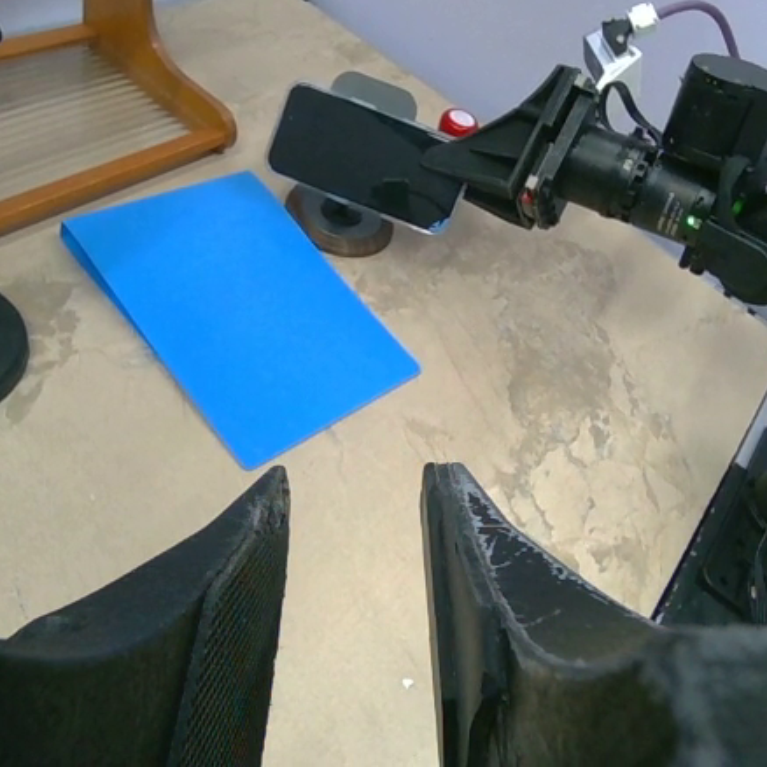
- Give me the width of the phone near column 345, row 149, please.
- Approximately 71 millimetres.
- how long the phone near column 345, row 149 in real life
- Approximately 146 millimetres.
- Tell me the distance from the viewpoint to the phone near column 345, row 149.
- Approximately 562 millimetres.
